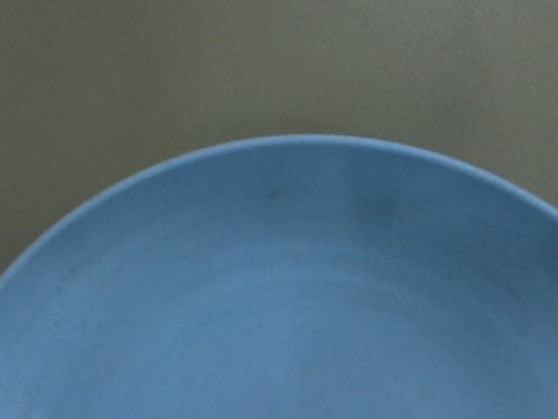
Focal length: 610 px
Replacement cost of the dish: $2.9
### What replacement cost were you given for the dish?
$2.9

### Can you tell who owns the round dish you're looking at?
No, I can't tell who owns it from a photo.

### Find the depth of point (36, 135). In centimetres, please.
20.6 cm.

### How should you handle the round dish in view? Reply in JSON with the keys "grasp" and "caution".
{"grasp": "pinch the rim gently from the side", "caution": "keep it level and avoid squeezing hard, as the material is uncertain"}

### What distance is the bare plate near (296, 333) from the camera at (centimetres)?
19.3 cm.

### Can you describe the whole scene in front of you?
I see part of a round, blue dish, like a plate or shallow bowl, with a slightly paler rim. It lies on a plain grey-brown surface, and the part of it in view is empty. Nothing else stands out in the picture.

